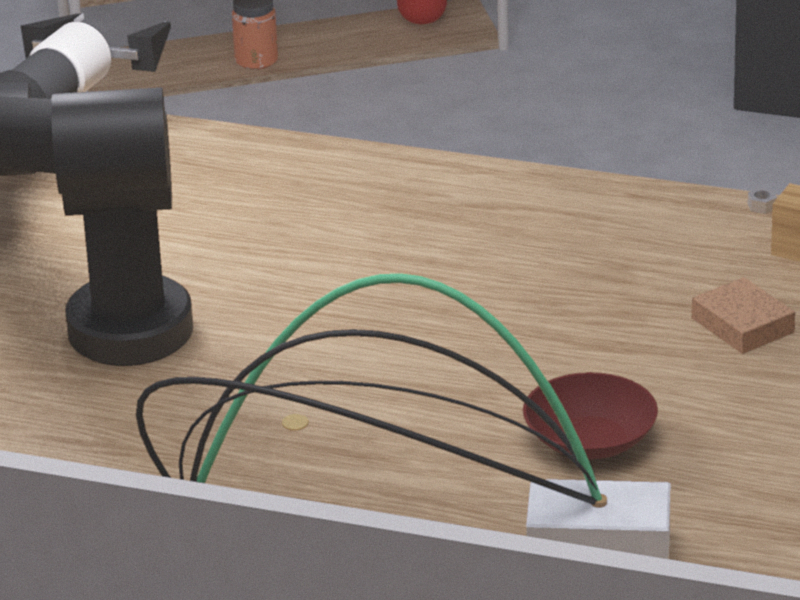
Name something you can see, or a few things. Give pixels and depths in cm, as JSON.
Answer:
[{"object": "nut", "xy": [761, 200], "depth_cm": 329.7}, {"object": "box", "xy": [743, 315], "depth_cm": 310.3}]

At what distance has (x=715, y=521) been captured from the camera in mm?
2876

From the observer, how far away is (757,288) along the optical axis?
10.308ft

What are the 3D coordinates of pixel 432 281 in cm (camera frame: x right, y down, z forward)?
(2.6, -1.5, 273.0)

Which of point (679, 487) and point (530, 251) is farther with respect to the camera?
point (530, 251)

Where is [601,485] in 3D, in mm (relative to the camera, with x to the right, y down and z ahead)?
(170, 156, 2835)

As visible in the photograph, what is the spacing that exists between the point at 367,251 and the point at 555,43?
188.3 centimetres

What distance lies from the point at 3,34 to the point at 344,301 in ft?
6.914

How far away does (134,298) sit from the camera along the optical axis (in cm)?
309.6

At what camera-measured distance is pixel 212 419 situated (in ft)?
9.149

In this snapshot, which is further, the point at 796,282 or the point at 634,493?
the point at 796,282

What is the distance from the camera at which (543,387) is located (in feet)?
9.039

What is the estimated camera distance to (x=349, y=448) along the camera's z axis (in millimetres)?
2985

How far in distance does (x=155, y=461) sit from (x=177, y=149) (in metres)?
0.685

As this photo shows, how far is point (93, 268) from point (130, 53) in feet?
1.229

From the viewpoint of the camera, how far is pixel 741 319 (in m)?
3.098

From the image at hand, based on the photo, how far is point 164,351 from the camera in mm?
3110

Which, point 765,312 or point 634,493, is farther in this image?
point 765,312
